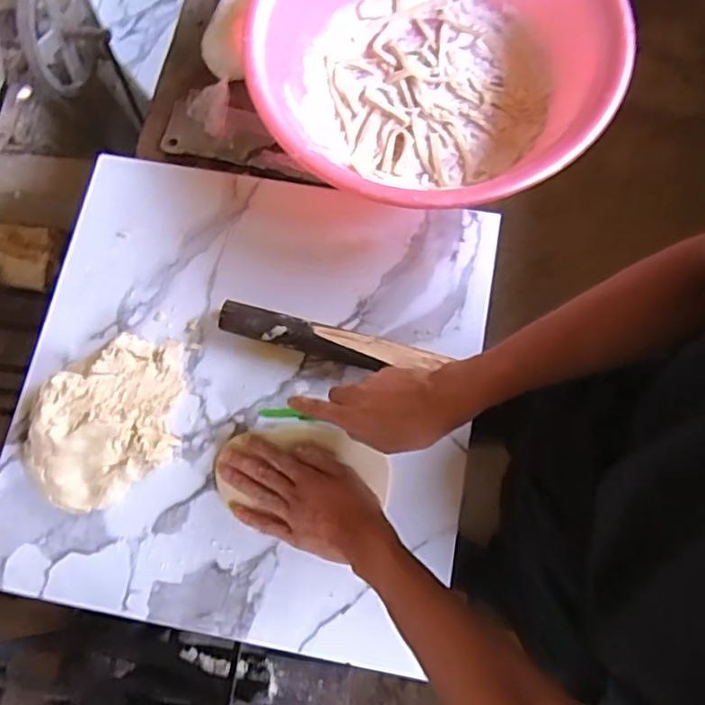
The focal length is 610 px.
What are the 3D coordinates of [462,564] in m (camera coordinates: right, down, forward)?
(0.226, 0.422, 1.278)

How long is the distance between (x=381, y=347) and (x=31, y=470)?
38.7 centimetres

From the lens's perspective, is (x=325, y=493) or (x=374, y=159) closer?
(x=325, y=493)

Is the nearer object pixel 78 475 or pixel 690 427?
pixel 690 427

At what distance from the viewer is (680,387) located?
37.7 cm

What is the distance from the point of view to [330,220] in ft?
2.36

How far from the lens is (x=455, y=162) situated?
0.73 m

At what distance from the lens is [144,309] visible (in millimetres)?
708

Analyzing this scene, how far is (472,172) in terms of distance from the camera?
71.8 centimetres

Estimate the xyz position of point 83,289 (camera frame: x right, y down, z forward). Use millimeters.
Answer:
(-314, -79, 720)

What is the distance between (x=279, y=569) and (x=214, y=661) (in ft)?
0.94

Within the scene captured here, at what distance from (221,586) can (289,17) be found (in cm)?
63.9

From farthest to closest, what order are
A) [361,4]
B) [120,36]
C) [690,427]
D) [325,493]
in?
[120,36] → [361,4] → [325,493] → [690,427]

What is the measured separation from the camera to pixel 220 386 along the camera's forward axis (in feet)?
2.25

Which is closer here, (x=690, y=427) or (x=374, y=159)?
(x=690, y=427)

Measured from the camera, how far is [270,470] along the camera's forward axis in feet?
2.10

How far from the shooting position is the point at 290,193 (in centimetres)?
72.2

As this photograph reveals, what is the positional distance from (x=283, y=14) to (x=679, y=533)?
660 millimetres

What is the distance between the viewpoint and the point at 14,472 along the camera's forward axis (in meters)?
0.68

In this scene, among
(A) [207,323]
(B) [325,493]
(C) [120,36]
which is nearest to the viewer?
(B) [325,493]

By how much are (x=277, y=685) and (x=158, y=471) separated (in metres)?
0.36

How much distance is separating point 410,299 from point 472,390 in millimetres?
203

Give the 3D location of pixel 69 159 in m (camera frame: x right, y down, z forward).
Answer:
(-0.483, -0.337, 1.031)
